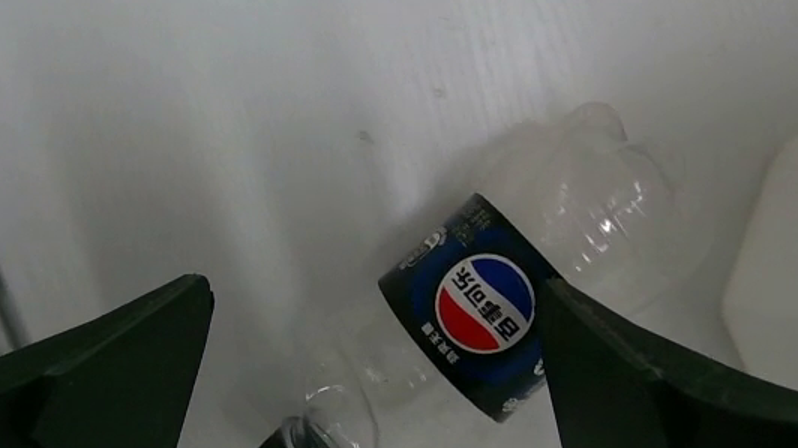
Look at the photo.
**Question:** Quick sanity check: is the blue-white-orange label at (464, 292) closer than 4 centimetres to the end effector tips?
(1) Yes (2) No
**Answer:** 1

